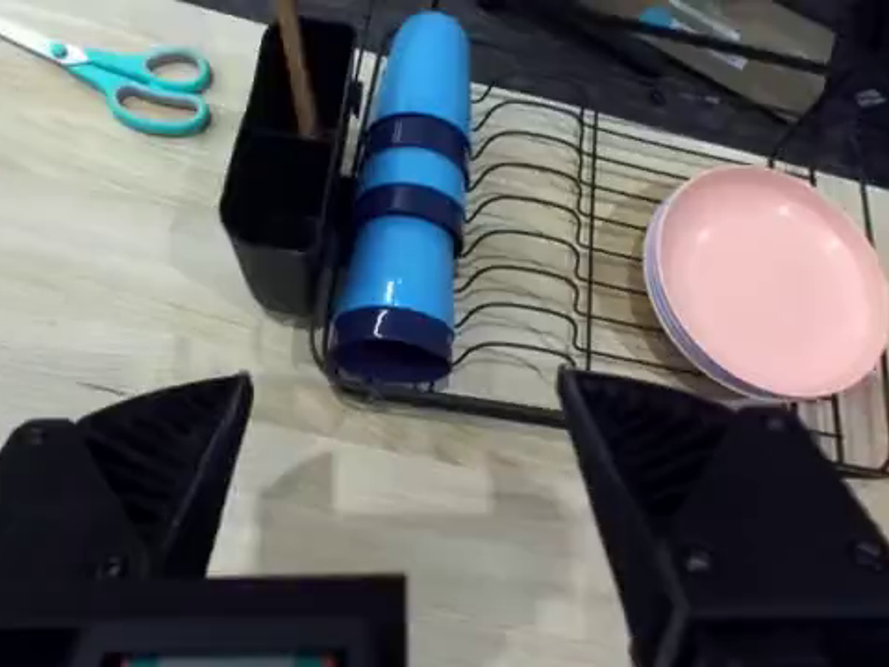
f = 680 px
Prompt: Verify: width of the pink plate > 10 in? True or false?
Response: false

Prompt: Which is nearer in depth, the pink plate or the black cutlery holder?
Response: black cutlery holder

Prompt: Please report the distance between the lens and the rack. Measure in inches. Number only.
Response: 20.6

